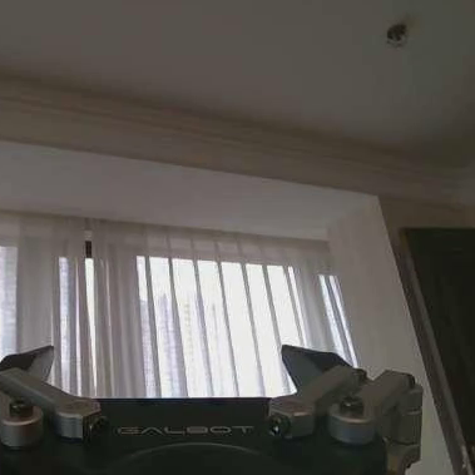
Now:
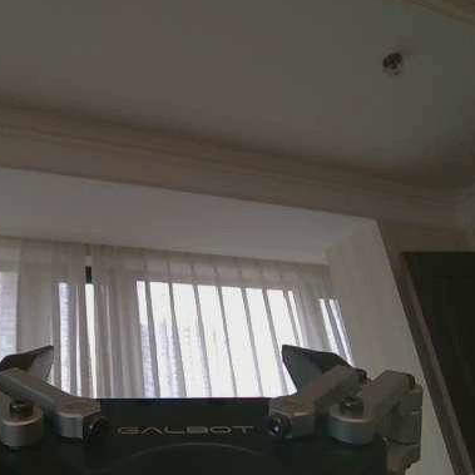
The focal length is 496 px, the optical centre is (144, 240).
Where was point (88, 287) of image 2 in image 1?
[88, 262]
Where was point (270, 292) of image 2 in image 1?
[270, 268]
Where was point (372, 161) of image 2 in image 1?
[375, 136]
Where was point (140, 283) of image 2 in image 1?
[140, 259]
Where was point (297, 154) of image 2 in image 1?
[299, 129]
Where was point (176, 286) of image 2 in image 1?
[176, 261]
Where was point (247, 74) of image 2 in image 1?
[248, 46]
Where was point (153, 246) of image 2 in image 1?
[153, 221]
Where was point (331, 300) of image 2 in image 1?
[331, 276]
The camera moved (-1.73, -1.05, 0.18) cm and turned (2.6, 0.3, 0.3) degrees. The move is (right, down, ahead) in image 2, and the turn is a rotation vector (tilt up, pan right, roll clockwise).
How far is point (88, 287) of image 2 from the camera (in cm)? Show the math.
Match in image 1: (88, 262)
Lens distortion: small
With the camera's turn undone = (88, 262) rotated by (-2.6, -0.3, -0.3) degrees = (85, 285)
Parallax in x = 85 - 88 = -3 px, too small to triangulate
Depth ≈ 284.3 cm
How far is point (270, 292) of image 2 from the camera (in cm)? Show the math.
Match in image 1: (270, 268)
Lens distortion: small
With the camera's turn undone = (270, 268) rotated by (-2.6, -0.3, -0.3) degrees = (268, 290)
Parallax in x = 268 - 270 = -2 px, too small to triangulate
Depth ≈ 328.7 cm
